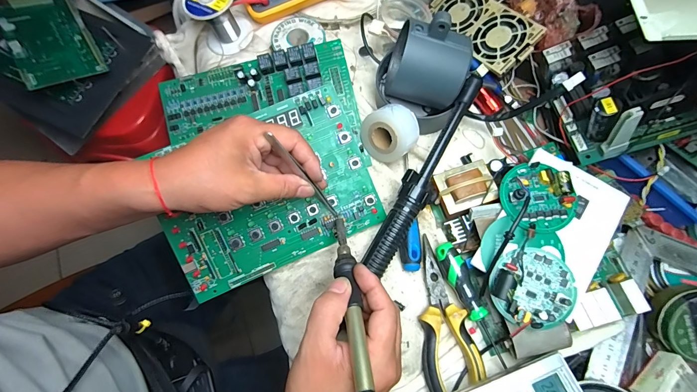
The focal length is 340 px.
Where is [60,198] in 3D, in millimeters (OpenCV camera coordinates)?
(-221, 2, 258)

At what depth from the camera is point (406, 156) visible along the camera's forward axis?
1.336 ft

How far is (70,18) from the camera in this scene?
600 millimetres

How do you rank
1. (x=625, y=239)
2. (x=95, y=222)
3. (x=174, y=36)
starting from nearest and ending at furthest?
(x=95, y=222) < (x=625, y=239) < (x=174, y=36)

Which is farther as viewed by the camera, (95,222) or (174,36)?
(174,36)

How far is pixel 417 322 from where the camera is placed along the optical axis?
34.1 centimetres

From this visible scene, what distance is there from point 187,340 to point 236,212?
193 millimetres

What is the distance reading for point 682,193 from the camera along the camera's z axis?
330mm

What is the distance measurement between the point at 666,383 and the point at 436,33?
389mm

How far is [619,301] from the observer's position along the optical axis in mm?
323

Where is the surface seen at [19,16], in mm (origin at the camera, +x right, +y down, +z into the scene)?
(-568, -311, 578)

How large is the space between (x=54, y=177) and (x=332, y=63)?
29.4 cm

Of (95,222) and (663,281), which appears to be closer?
(95,222)

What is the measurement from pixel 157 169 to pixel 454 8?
1.282ft

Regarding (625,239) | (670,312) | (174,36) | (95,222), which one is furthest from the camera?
(174,36)

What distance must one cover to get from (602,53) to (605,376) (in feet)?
1.03

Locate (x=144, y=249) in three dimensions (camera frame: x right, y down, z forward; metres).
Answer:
(-0.320, 0.085, 0.525)

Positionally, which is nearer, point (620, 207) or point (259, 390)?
point (620, 207)

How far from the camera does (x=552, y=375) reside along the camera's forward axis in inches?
11.39

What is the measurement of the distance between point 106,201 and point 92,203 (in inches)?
0.45

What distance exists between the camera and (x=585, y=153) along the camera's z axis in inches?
13.81

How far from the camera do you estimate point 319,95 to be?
35.2cm

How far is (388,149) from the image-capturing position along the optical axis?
1.233ft
